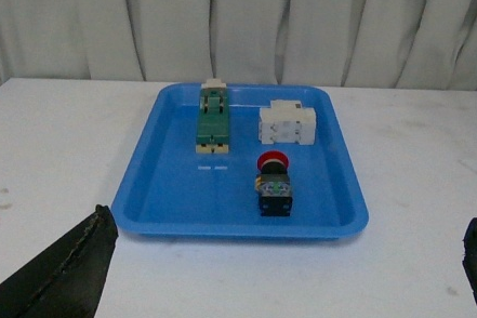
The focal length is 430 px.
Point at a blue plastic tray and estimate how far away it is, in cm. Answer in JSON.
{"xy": [177, 191], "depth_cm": 51.5}
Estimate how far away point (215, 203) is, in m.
0.50
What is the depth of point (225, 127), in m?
0.58
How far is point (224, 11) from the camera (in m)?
0.67
